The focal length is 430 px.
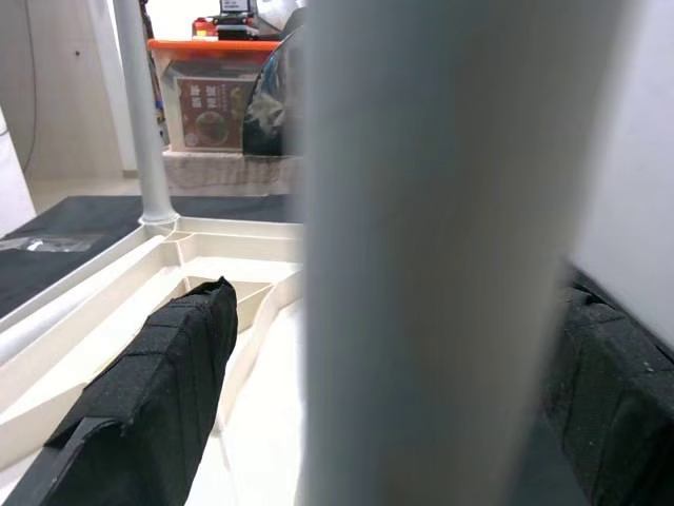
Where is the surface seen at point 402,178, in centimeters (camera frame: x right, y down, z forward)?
(1.0, -1.0, 6.3)

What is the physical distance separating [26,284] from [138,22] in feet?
1.070

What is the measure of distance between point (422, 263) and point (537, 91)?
3.0cm

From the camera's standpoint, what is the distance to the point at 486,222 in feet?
0.212

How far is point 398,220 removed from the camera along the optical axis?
66 millimetres

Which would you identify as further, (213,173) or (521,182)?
(213,173)

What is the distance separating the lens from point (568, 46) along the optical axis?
63 millimetres

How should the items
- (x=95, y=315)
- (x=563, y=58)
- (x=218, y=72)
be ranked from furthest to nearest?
(x=218, y=72), (x=95, y=315), (x=563, y=58)

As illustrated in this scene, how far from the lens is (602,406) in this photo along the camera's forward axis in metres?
0.072

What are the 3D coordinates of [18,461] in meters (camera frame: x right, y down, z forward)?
(-0.211, 0.142, 0.281)

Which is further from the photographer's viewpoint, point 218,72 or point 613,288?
point 218,72

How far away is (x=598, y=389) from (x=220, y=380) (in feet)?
0.243

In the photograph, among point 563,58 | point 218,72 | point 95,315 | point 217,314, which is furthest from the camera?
point 218,72

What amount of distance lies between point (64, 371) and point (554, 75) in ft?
1.343

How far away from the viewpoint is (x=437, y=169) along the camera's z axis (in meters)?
0.061

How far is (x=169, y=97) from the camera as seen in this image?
102.3 cm

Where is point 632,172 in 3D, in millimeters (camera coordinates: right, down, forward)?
(311, -78, 447)

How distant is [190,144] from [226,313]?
105.3 centimetres

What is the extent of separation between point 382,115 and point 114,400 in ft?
0.185

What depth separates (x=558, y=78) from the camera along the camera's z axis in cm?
6.3

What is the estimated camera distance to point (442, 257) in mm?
66

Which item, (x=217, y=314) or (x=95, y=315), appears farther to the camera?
(x=95, y=315)

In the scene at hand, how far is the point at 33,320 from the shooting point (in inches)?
14.56
